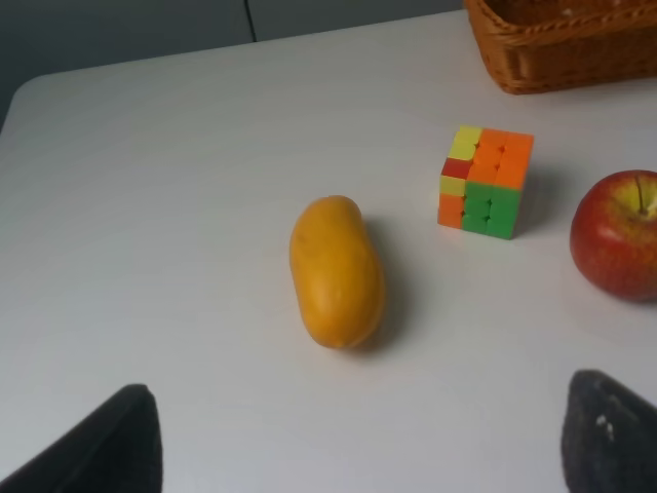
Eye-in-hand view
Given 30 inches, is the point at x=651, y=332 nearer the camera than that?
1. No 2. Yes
2

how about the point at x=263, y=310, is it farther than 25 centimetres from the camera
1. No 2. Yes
2

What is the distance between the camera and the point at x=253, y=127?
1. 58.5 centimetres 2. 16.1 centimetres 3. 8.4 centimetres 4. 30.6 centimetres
1

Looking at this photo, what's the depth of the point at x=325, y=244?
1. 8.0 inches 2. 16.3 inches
2

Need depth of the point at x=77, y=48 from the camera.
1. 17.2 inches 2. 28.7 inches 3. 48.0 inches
2

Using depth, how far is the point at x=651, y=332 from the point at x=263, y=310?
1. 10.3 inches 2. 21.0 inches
1

